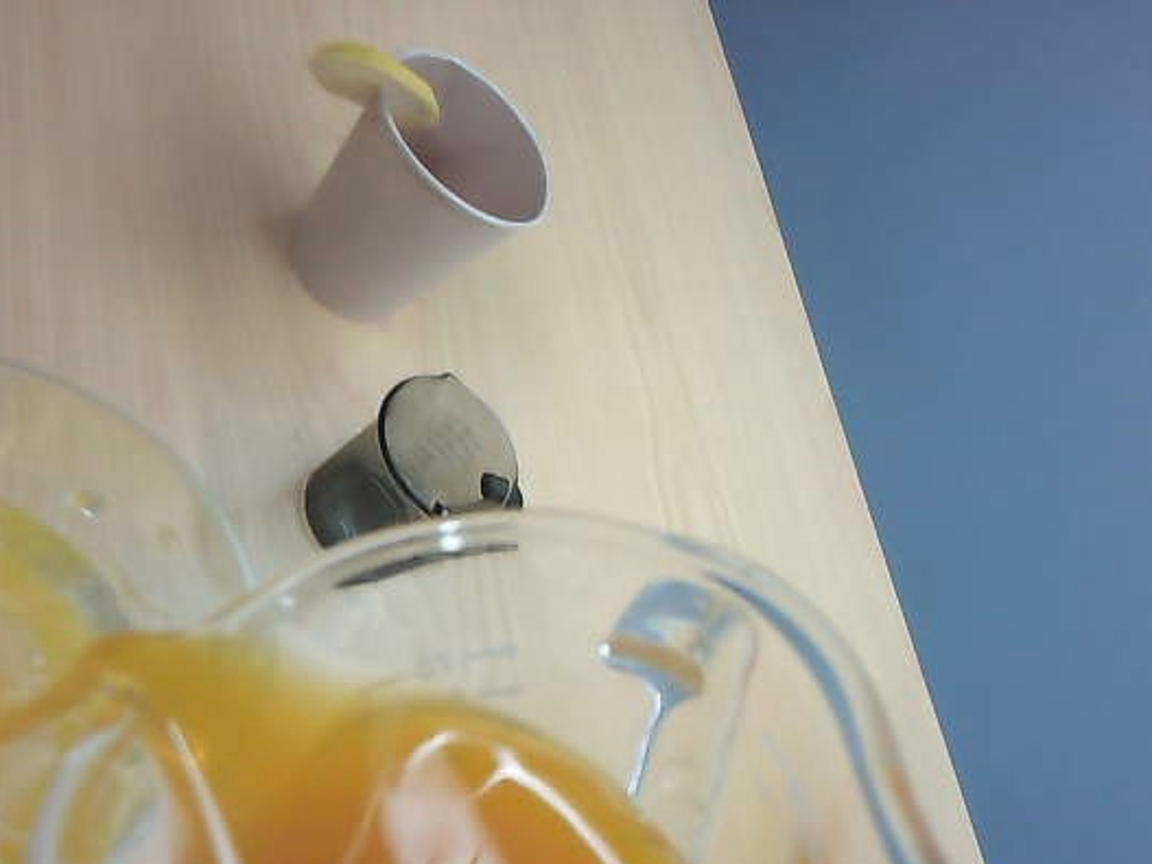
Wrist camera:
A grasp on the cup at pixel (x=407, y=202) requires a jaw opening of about 2.5 inches.
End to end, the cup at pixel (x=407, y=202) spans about 4.3 inches.
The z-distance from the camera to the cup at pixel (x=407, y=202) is 14.2 inches.
